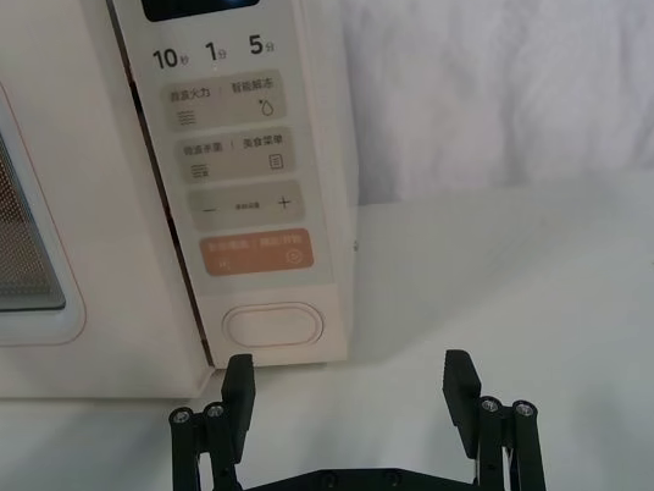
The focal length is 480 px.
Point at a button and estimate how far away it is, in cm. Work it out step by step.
Pixel: (275, 326)
Endpoints: (224, 329), (322, 321)
Size in the image = √((322 − 224)² + (329 − 321)²) = 98 px
Physical size ≈ 5.6 cm
Distance = focal length × physical size / size in the image = 480 × 5.6 / 98 = 27.4 cm
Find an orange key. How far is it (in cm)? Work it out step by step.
Pixel: (254, 253)
Endpoints: (202, 257), (312, 247)
Size in the image = √((312 − 202)² + (257 − 247)²) = 110 px
Physical size ≈ 5.8 cm
Distance = focal length × physical size / size in the image = 480 × 5.8 / 110 = 25.3 cm
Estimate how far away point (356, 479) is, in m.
0.12
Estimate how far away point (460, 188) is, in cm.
59.3
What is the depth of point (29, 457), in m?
0.26
